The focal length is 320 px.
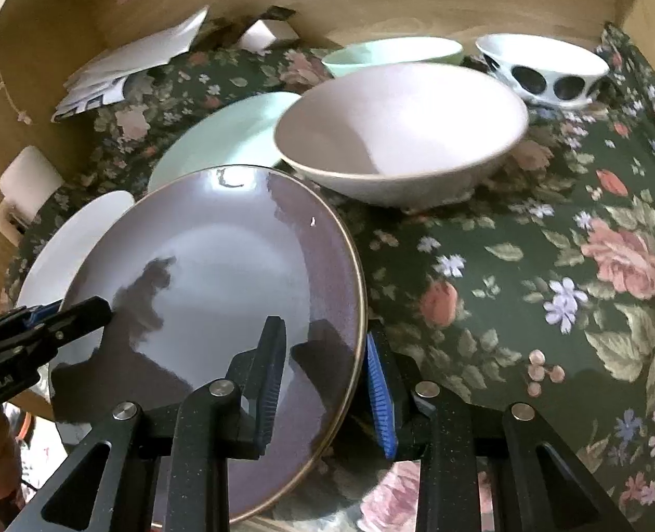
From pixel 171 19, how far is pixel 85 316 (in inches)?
18.14

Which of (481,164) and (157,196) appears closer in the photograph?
(481,164)

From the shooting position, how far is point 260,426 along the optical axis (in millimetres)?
71

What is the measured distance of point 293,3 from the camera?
308 mm

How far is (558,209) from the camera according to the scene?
15.9 cm

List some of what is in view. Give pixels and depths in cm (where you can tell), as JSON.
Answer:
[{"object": "black-spotted white bowl", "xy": [542, 67]}, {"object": "mint bowl", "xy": [391, 51], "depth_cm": 31.5}, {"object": "pale pink bowl", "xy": [401, 129], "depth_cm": 23.1}, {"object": "floral tablecloth", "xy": [562, 269], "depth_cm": 12.9}]

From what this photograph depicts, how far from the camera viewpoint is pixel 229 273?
0.168 metres

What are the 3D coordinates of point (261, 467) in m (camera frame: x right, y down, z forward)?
(-0.023, 0.072, 0.096)

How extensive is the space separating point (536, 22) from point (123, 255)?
48.4cm

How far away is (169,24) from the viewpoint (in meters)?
0.348

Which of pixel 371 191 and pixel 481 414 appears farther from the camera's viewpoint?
pixel 371 191

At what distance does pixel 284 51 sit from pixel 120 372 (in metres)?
0.353

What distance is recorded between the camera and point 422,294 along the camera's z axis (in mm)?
149

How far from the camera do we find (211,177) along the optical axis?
0.597 feet

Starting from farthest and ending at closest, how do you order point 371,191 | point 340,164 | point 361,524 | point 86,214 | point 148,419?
point 86,214, point 340,164, point 371,191, point 361,524, point 148,419

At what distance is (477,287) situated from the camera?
14.1cm

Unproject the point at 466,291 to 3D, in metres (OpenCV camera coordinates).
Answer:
(0.066, 0.012, 0.142)

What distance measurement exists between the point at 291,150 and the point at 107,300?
6.09 inches
